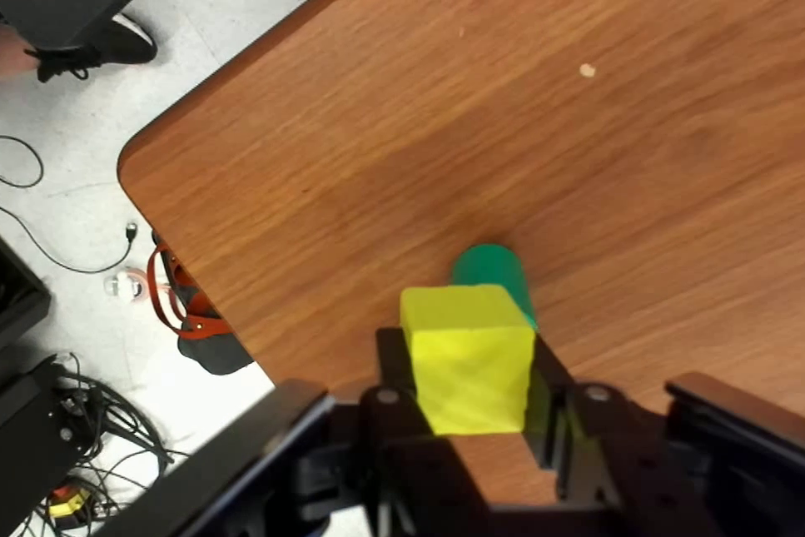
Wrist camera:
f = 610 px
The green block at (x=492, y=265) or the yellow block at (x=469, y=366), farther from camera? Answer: green block
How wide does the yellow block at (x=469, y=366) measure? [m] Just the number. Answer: 0.031
